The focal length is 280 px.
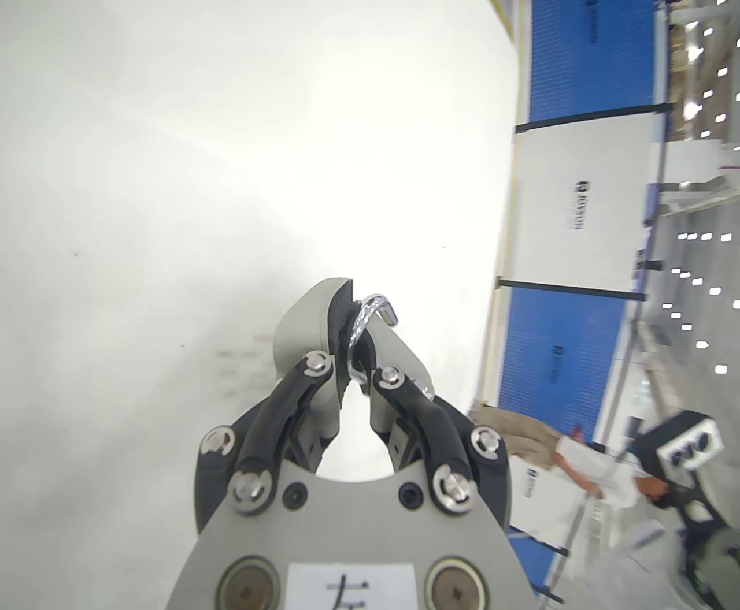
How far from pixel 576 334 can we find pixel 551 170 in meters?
1.52

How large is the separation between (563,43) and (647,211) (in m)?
1.56

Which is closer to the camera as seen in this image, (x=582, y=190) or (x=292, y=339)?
(x=292, y=339)

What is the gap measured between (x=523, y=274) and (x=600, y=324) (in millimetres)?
795

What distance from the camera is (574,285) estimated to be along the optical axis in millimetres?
2471

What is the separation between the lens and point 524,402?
2.96 meters

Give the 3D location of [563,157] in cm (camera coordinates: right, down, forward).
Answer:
(176.8, -128.7, 229.2)

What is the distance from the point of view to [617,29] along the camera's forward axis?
5.932ft

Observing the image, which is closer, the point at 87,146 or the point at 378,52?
the point at 87,146

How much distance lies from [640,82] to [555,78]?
2.101 ft

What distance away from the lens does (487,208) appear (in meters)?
0.38

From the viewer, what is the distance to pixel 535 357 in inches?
110.97

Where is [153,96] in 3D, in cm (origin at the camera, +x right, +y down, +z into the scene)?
(-7.4, -7.5, 9.2)

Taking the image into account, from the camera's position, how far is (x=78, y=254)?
0.09 m

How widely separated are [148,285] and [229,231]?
39mm

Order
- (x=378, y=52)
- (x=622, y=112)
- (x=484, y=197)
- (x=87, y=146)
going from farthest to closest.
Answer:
(x=622, y=112), (x=484, y=197), (x=378, y=52), (x=87, y=146)

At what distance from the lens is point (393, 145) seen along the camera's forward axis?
0.645ft

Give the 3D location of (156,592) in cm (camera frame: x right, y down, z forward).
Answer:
(-10.4, 14.6, 12.5)

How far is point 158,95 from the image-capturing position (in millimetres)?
93

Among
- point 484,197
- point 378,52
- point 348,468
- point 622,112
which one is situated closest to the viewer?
point 378,52

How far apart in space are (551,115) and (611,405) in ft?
8.85

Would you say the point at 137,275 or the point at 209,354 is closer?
the point at 137,275

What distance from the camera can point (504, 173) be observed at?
15.93 inches
